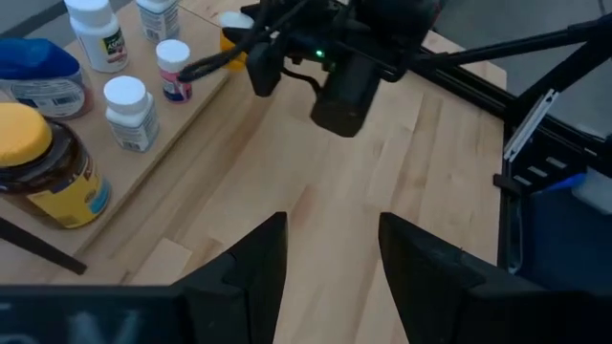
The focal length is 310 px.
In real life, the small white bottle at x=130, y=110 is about 8.8 cm long.
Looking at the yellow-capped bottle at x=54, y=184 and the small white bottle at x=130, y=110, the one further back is the small white bottle.
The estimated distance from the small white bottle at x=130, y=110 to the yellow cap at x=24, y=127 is 10.6 cm.
